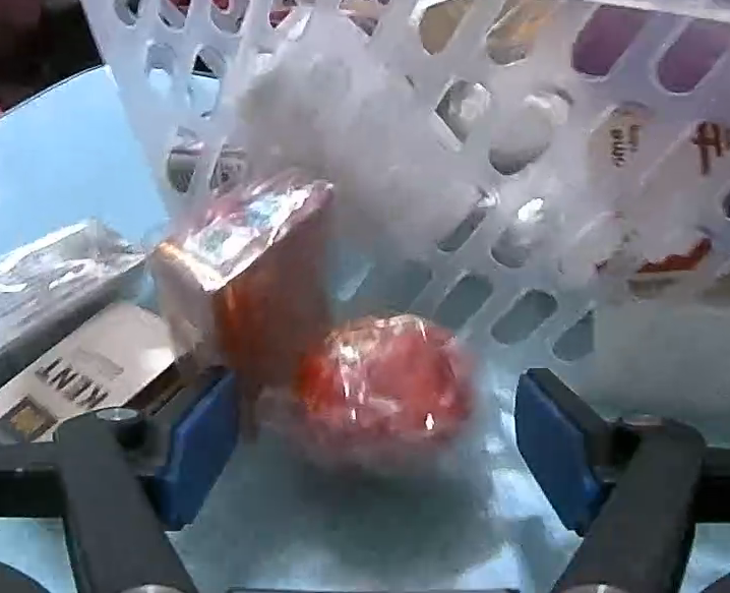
Prompt: Depth-wise, the white box at (34, 286) or the orange-brown pack at (257, 276): which comes first?
Response: the orange-brown pack

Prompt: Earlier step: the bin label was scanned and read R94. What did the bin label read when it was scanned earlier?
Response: It read R94

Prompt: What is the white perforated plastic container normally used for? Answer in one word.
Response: Storage

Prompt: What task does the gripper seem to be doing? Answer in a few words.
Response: Picking up a shiny red item

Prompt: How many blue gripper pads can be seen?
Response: There are two blue gripper pads.

Prompt: How far does the point at (77, 460) sit from the KENT pack at (84, 377)?
Response: approximately 11.0 cm

Prompt: Is the KENT pack at (84, 377) further away from the camera than the red wrapped ball at (384, 388)? (Y/N)
Response: Y

